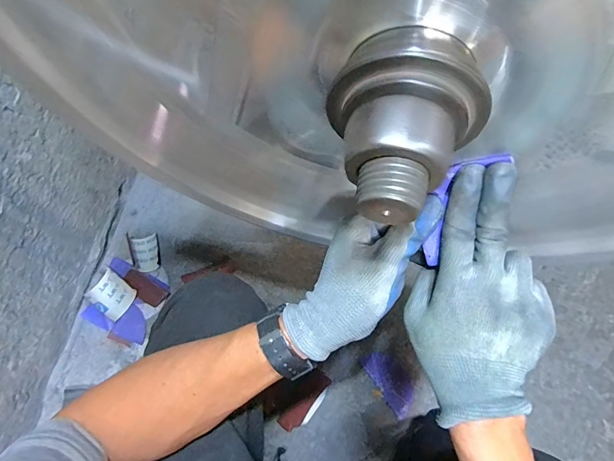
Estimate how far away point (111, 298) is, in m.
0.813
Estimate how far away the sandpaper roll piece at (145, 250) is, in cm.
85.1
